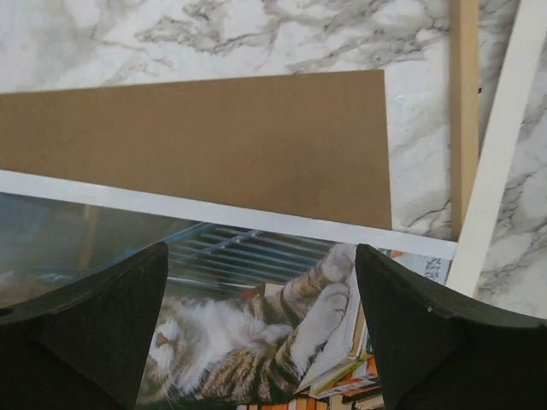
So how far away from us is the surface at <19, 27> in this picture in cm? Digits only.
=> 24.1
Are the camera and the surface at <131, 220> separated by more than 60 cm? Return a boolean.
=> false
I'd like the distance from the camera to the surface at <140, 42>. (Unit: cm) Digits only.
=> 25.2
